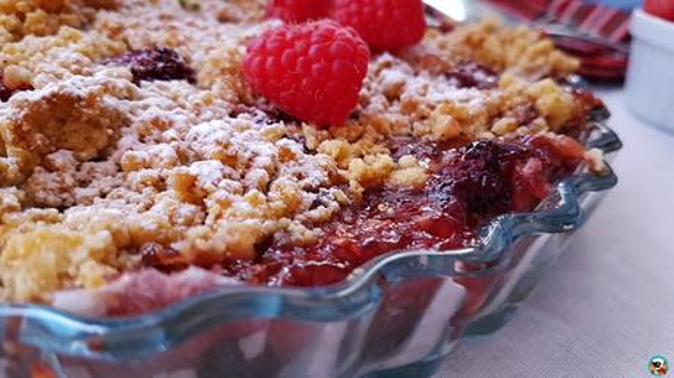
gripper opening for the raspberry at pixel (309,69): 2.2 centimeters
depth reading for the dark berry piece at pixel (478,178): 20.1 centimeters
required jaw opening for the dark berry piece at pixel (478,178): 1.6 centimeters
